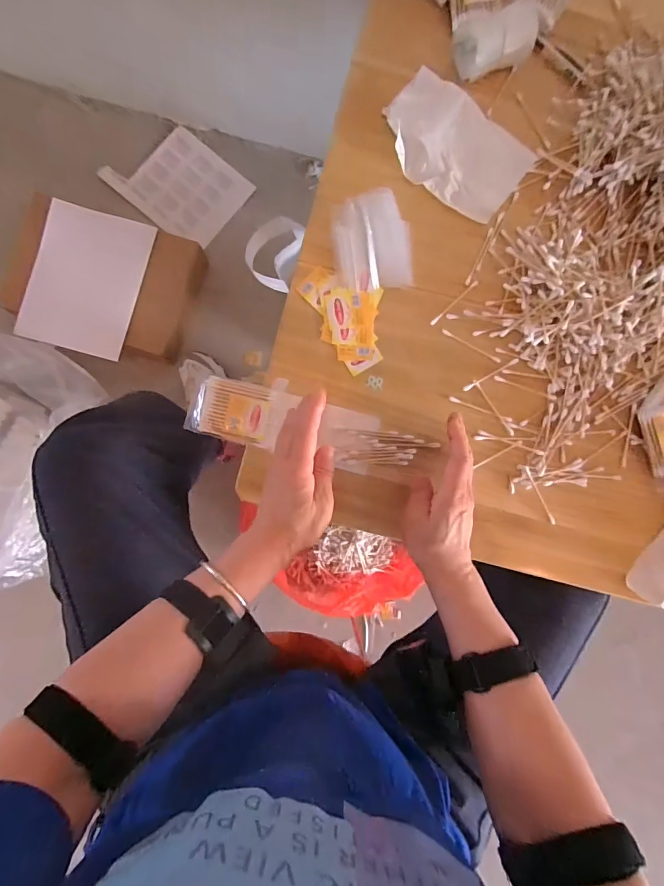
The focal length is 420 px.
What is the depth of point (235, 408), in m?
0.44
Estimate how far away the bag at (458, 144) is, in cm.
48.2
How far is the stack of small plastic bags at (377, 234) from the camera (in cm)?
47.3
